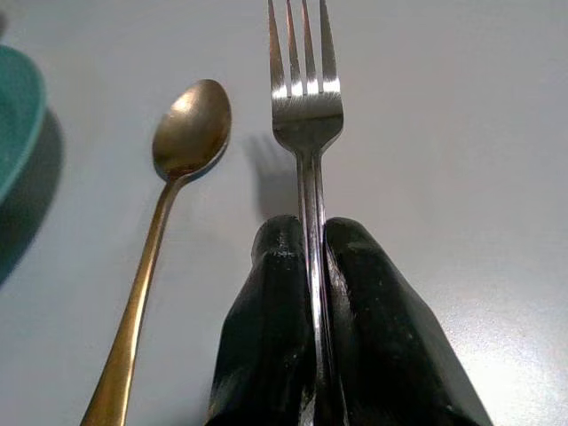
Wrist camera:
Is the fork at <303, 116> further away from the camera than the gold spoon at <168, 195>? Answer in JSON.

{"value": false}

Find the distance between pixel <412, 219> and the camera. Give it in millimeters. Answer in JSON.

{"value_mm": 133}

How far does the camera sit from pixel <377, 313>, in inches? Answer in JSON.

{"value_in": 2.4}

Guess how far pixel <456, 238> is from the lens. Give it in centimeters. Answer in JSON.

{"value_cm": 12.6}

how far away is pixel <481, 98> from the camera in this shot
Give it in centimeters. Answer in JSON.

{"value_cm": 16.0}

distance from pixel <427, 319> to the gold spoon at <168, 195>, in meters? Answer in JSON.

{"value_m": 0.118}

